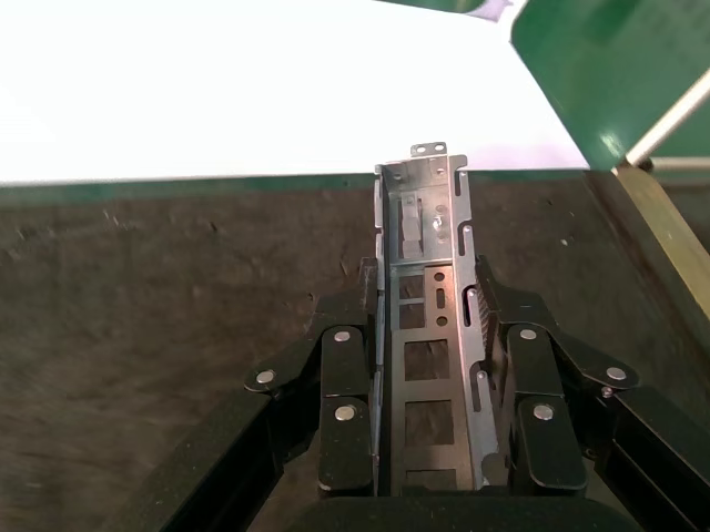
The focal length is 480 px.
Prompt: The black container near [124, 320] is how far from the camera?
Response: 21.0 cm

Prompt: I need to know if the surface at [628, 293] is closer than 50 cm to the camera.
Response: yep

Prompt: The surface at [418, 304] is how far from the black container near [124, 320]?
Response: 12.6 cm

